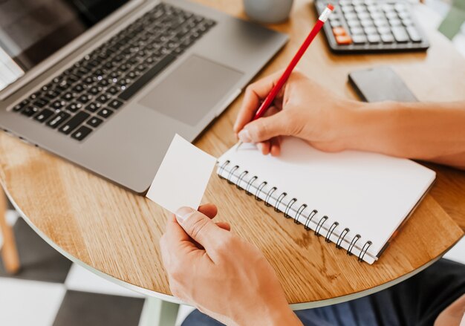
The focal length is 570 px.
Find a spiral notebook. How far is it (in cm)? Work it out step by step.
Location: (333, 191)
Opposite edges: (218, 165), (413, 209)
Size in pixels = sqrt((413 - 218)**2 + (209 - 165)**2) = 200 px
Actual size ~ 21.3 cm
Distance from the camera = focal length * actual size / size in pixels = 570 * 21.3 / 200 = 60.7 cm
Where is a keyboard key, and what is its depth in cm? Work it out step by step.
Location: (146, 77)
Opposite edges: (121, 99), (173, 56)
Size in pixels = sqrt((173 - 121)**2 + (99 - 56)**2) = 67 px
Actual size ~ 8.6 cm
Distance from the camera = focal length * actual size / size in pixels = 570 * 8.6 / 67 = 73.2 cm
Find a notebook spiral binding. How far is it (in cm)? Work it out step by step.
Location: (298, 211)
Opposite edges: (220, 166), (365, 252)
Size in pixels = sqrt((365 - 220)**2 + (252 - 166)**2) = 169 px
Actual size ~ 17.2 cm
Distance from the camera = focal length * actual size / size in pixels = 570 * 17.2 / 169 = 58.0 cm
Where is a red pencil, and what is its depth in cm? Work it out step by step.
Location: (293, 64)
Opposite edges: (236, 148), (331, 6)
Size in pixels = sqrt((331 - 236)**2 + (148 - 6)**2) = 171 px
Actual size ~ 19.2 cm
Distance from the camera = focal length * actual size / size in pixels = 570 * 19.2 / 171 = 64.0 cm
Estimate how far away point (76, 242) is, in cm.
57.9
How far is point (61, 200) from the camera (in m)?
0.611
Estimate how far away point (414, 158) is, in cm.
64.3
